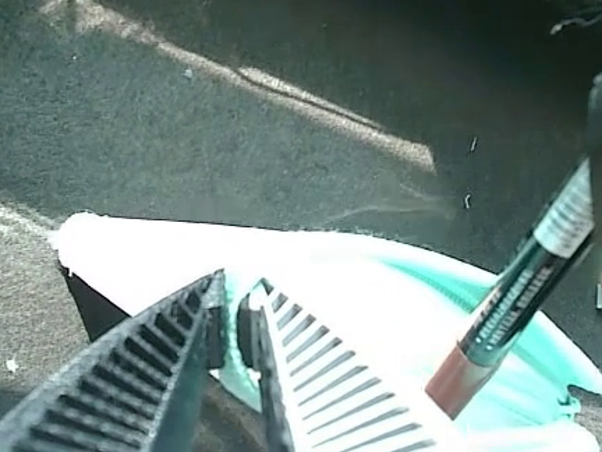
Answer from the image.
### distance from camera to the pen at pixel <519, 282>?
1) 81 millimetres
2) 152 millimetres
2)

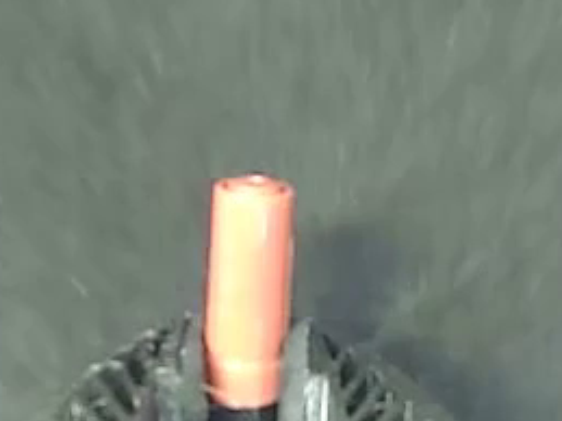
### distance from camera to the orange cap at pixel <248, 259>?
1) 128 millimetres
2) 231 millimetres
1)

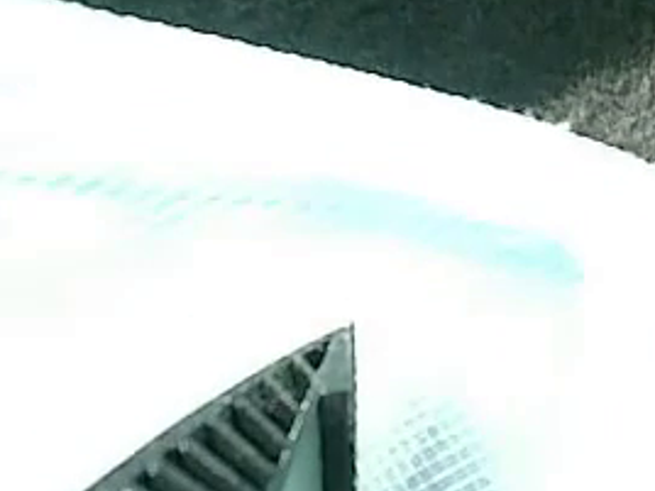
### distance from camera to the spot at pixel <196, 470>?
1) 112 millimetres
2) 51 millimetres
1)

